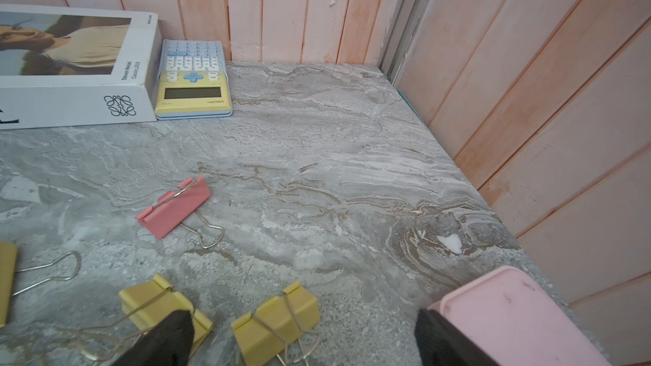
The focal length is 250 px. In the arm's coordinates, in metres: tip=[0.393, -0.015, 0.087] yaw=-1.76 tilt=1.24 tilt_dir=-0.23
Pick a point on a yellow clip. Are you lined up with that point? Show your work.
Yellow clip: at (276, 323)
Going straight down, the gripper lands at: (293, 365)
Offset right in the image ≈ -0.012 m
Offset up in the image ≈ 0.016 m
Image right, in the arm's axes = (cos(yaw), sin(yaw)) = (cos(-1.76), sin(-1.76)) = (-0.188, -0.982)
Image up, in the arm's axes = (-sin(yaw), cos(yaw)) = (0.982, -0.188)
Move = offset right · image right + offset up · image up = -0.012 · (-0.188, -0.982) + 0.016 · (0.982, -0.188) = (0.018, 0.009) m
Goal = tip + move = (0.393, -0.015) + (0.018, 0.009) = (0.411, -0.006) m
Length of the move = √(0.018² + 0.009²) = 0.02012 m
Lined up (within 0.02 m)? 0.02012 ≥ 0.02, so no
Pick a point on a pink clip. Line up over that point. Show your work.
Pink clip: at (175, 211)
Going straight down, the gripper lands at: (293, 365)
Offset right in the image ≈ -0.097 m
Offset up in the image ≈ 0.088 m
Image right, in the arm's axes = (cos(yaw), sin(yaw)) = (cos(-1.76), sin(-1.76)) = (-0.188, -0.982)
Image up, in the arm's axes = (-sin(yaw), cos(yaw)) = (0.982, -0.188)
Move = offset right · image right + offset up · image up = -0.097 · (-0.188, -0.982) + 0.088 · (0.982, -0.188) = (0.105, 0.079) m
Goal = tip + move = (0.393, -0.015) + (0.105, 0.079) = (0.498, 0.064) m
Length of the move = √(0.105² + 0.079²) = 0.131 m
Already lined up (within 0.02 m)? 0.131 ≥ 0.02, so no
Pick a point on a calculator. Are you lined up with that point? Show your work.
Calculator: at (192, 79)
Going straight down, the gripper lands at: (293, 365)
Offset right in the image ≈ -0.137 m
Offset up in the image ≈ 0.261 m
Image right, in the arm's axes = (cos(yaw), sin(yaw)) = (cos(-1.76), sin(-1.76)) = (-0.188, -0.982)
Image up, in the arm's axes = (-sin(yaw), cos(yaw)) = (0.982, -0.188)
Move = offset right · image right + offset up · image up = -0.137 · (-0.188, -0.982) + 0.261 · (0.982, -0.188) = (0.282, 0.085) m
Goal = tip + move = (0.393, -0.015) + (0.282, 0.085) = (0.675, 0.070) m
Length of the move = √(0.282² + 0.085²) = 0.295 m
Lined up (within 0.02 m)? 0.295 ≥ 0.02, so no
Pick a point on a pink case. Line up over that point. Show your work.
Pink case: at (520, 331)
Going straight down, the gripper lands at: (293, 365)
Offset right in the image ≈ 0.139 m
Offset up in the image ≈ 0.017 m
Image right, in the arm's axes = (cos(yaw), sin(yaw)) = (cos(-1.76), sin(-1.76)) = (-0.188, -0.982)
Image up, in the arm's axes = (-sin(yaw), cos(yaw)) = (0.982, -0.188)
Move = offset right · image right + offset up · image up = 0.139 · (-0.188, -0.982) + 0.017 · (0.982, -0.188) = (-0.009, -0.140) m
Goal = tip + move = (0.393, -0.015) + (-0.009, -0.140) = (0.384, -0.155) m
Length of the move = √((-0.009)² + (-0.140)²) = 0.140 m
Already lined up (within 0.02 m)? 0.140 ≥ 0.02, so no
